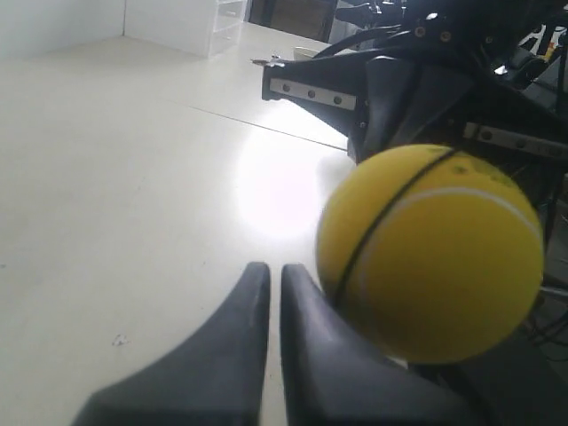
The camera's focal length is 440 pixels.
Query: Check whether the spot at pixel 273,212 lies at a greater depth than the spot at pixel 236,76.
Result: No
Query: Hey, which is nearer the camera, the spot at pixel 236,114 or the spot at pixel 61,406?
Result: The spot at pixel 61,406
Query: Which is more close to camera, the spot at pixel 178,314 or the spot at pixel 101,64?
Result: The spot at pixel 178,314
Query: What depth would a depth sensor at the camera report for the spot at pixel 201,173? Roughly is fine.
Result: ~571 millimeters
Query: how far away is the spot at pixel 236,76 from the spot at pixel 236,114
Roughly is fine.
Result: ~266 millimeters
